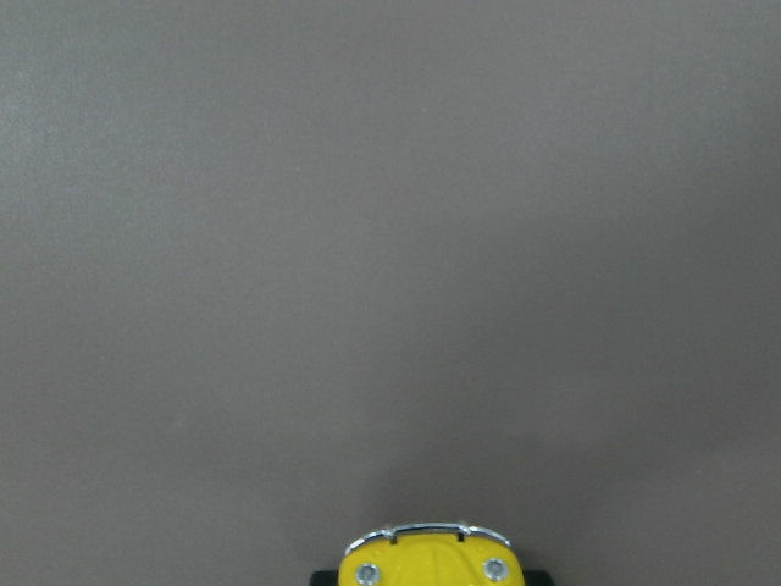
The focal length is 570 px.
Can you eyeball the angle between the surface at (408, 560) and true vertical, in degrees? 47
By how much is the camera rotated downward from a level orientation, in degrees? 80
